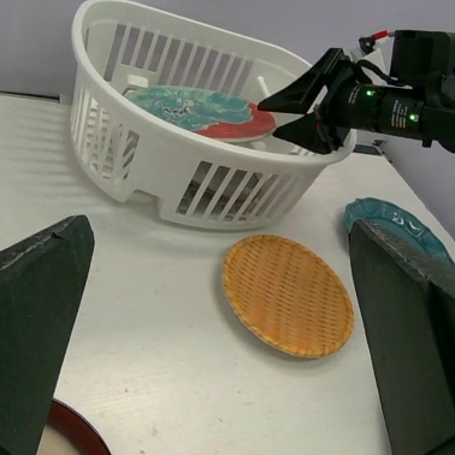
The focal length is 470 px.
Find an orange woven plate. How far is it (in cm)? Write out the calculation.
Location: (287, 295)
Opposite edges: (231, 246), (343, 346)
Span in pixels = √((343 - 231)² + (346 - 246)²) = 150 px
True span ≈ 17.7 cm
Distance = focal length × true span / span in pixels = 470 × 17.7 / 150 = 55.5 cm
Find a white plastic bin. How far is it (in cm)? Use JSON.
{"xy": [210, 184], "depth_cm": 56.9}
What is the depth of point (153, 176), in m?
0.556
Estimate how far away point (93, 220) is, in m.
0.572
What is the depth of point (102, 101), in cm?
51.6
